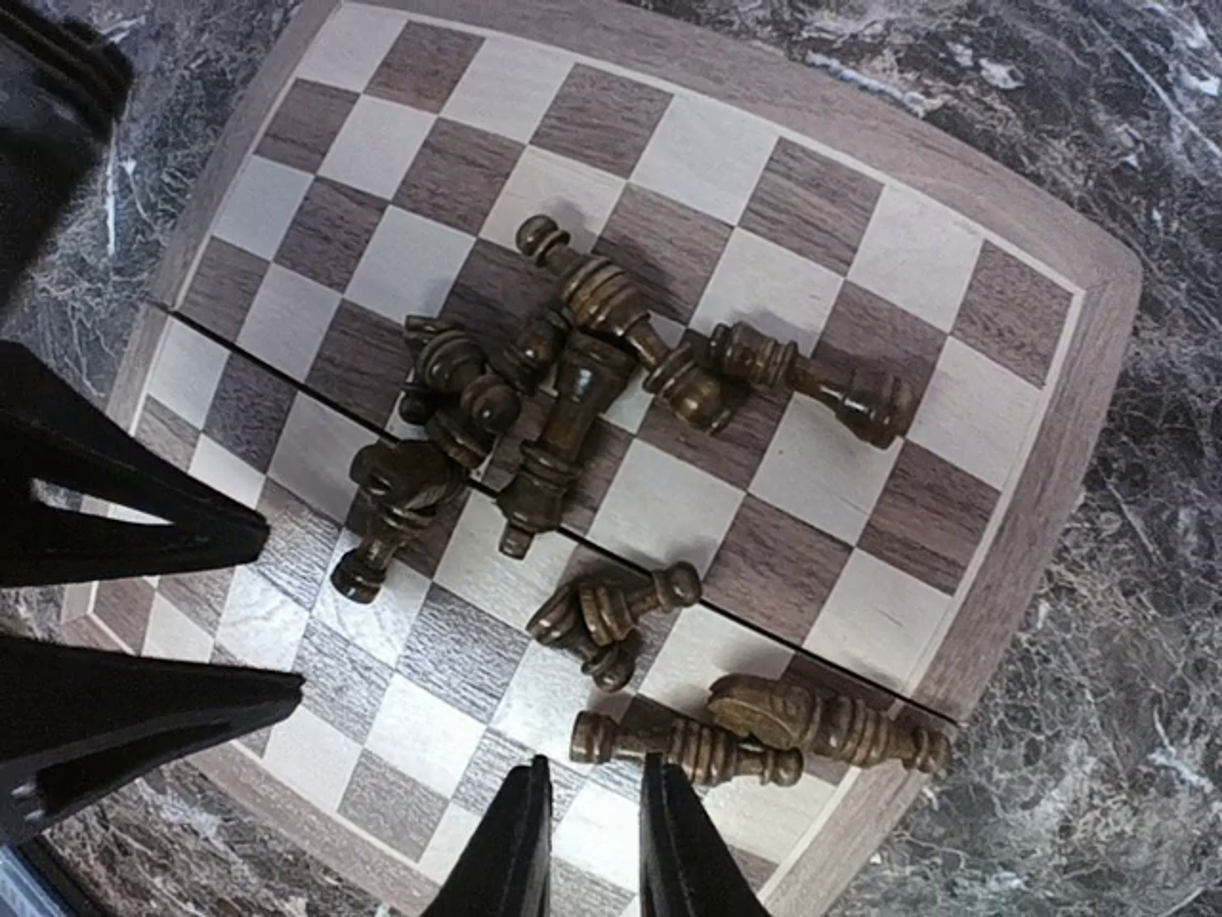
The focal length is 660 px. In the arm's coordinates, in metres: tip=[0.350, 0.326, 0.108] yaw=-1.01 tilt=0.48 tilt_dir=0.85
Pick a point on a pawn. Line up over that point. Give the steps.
Pawn: pixel (613, 610)
Spot straight below the gripper: (630, 680)
Error right in the picture ≈ -0.004 m
Error up in the picture ≈ 0.019 m
Picture right, in the arm's axes = (cos(yaw), sin(yaw)) = (cos(-1.01), sin(-1.01)) = (0.532, -0.847)
Picture up, in the arm's axes = (-sin(yaw), cos(yaw)) = (0.847, 0.532)
Move = error right × picture right + error up × picture up = -0.004 × (0.532, -0.847) + 0.019 × (0.847, 0.532) = (0.014, 0.013) m
New position = tip + move = (0.350, 0.326) + (0.014, 0.013) = (0.364, 0.339) m
Length of the move = √(0.014² + 0.013²) = 0.019 m
Already lined up (within 0.02 m)? 0.019 < 0.02, so yes
